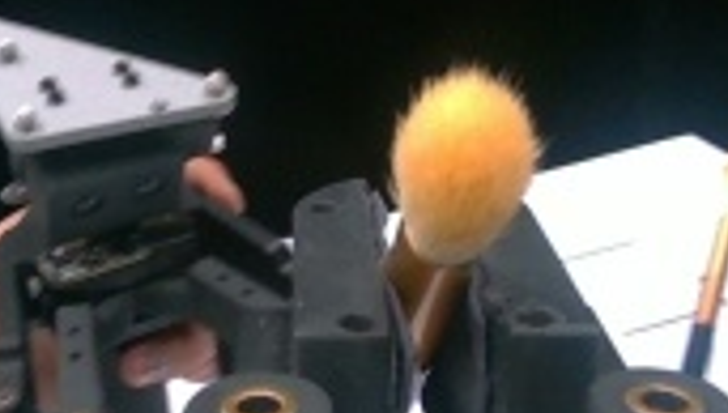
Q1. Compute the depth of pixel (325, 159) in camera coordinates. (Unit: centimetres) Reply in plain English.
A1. The depth of pixel (325, 159) is 129.7 cm.

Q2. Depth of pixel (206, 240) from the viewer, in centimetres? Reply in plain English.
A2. Relative to the camera, pixel (206, 240) sits at a depth of 29.4 cm.

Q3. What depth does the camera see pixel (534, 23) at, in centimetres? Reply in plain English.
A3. In this image, the depth of pixel (534, 23) is roughly 132.2 cm.

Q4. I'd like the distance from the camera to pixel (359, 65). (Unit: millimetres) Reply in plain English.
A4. The z-distance from the camera to pixel (359, 65) is 1265 mm.

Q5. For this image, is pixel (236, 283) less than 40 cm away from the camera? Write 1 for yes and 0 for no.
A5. 1

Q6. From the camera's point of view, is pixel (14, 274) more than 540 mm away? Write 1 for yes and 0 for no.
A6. 0

